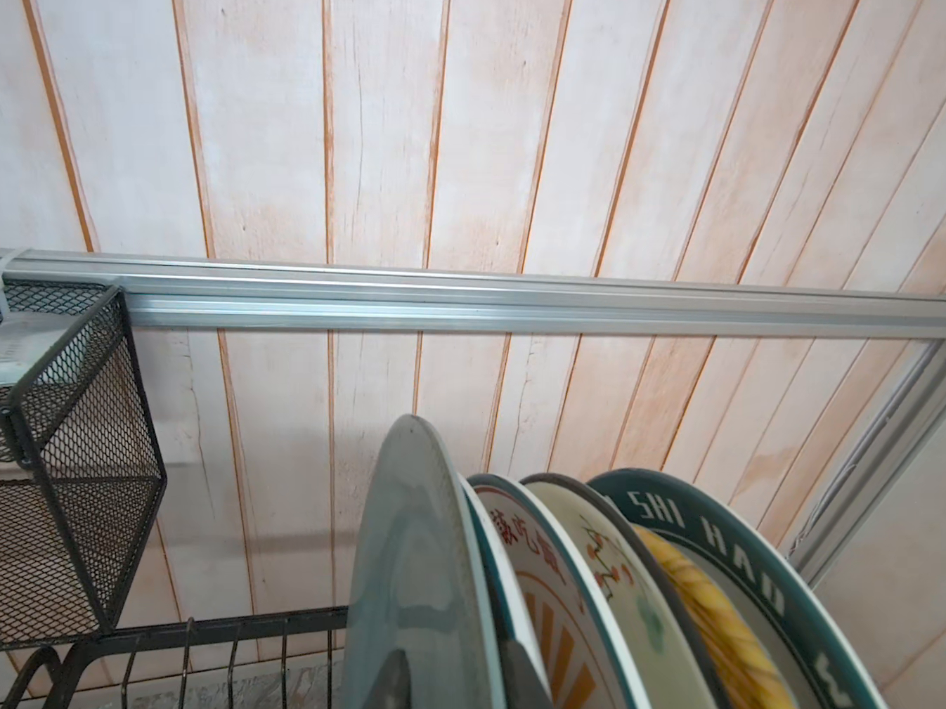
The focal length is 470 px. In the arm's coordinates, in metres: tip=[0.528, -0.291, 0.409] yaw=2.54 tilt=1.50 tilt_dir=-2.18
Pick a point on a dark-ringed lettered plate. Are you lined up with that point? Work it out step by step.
Dark-ringed lettered plate: pixel (743, 550)
Where the gripper would land if lowered vertically: (451, 674)
Offset right in the image ≈ 0.093 m
Offset up in the image ≈ 0.048 m
Image right, in the arm's axes = (cos(yaw), sin(yaw)) = (cos(2.54), sin(2.54)) = (-0.824, 0.566)
Image up, in the arm's axes = (-sin(yaw), cos(yaw)) = (-0.566, -0.824)
Move = offset right * image right + offset up * image up = 0.093 * (-0.824, 0.566) + 0.048 * (-0.566, -0.824) = (-0.104, 0.013) m
Target = tip + move = (0.528, -0.291) + (-0.104, 0.013) = (0.424, -0.278) m
Distance to move = sqrt((-0.104)^2 + 0.013^2) = 0.105 m
Lined up (within 0.02 m)? 0.105 >= 0.02, so no
